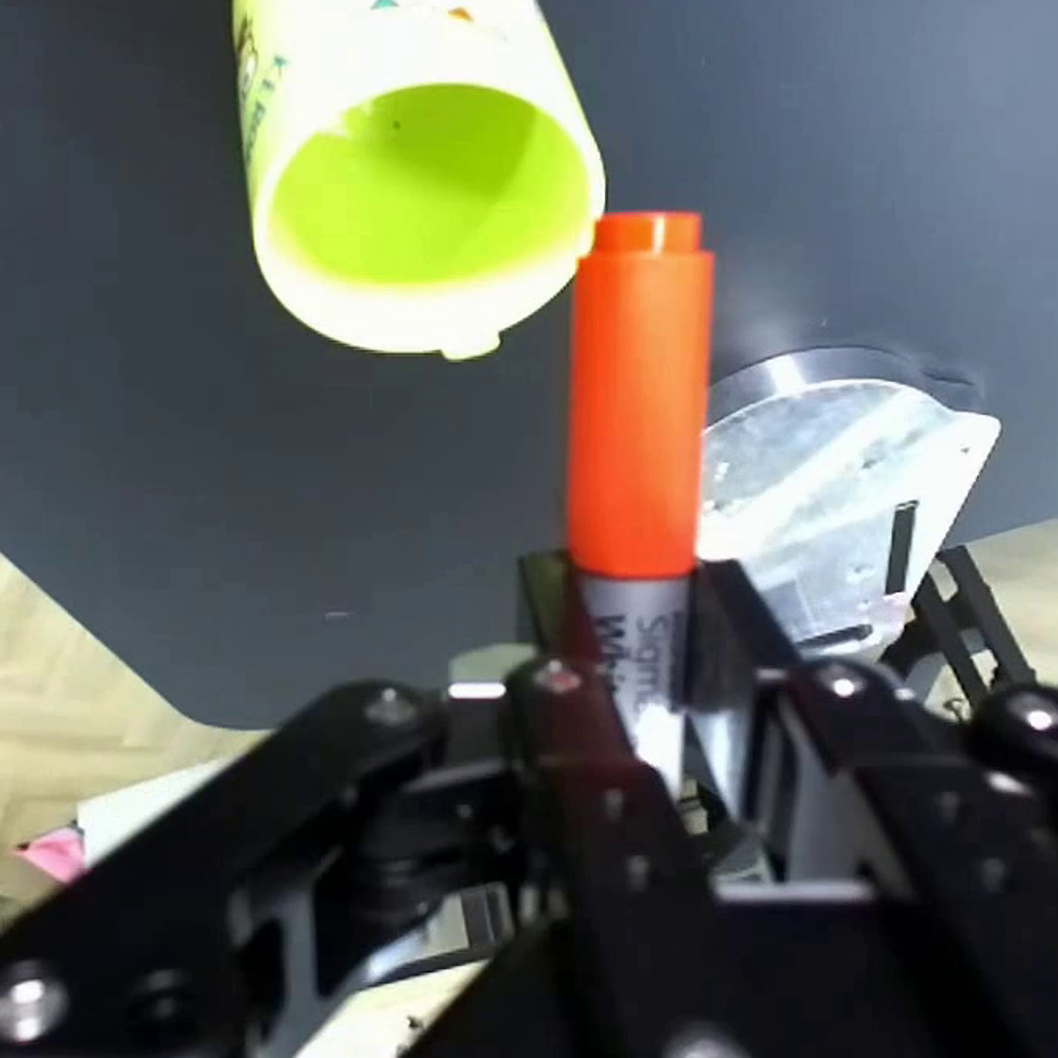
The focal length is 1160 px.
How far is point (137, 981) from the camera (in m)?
0.085
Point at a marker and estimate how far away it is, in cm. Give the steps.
Pixel: (645, 273)
Endpoints: (567, 496), (700, 501)
Span in the image = sqrt((700 - 567)**2 + (501 - 496)**2) = 133 px
Real span ~ 1.8 cm
Depth = focal length * real span / span in the image = 1160 * 1.8 / 133 = 15.7 cm
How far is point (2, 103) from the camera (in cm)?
33.9
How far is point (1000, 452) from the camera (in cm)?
57.8
